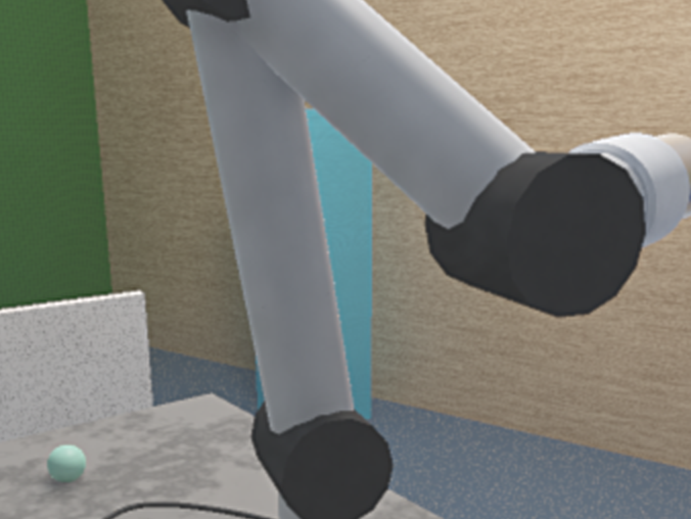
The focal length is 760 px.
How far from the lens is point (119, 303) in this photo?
123.8 centimetres

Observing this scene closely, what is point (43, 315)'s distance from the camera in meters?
1.16

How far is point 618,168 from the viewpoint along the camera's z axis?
34.6 cm

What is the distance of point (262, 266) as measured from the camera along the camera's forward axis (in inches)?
17.51

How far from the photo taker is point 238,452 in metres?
0.87

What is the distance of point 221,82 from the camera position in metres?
0.42

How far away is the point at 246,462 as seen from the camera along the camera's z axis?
84.2 cm

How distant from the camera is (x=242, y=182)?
0.44m
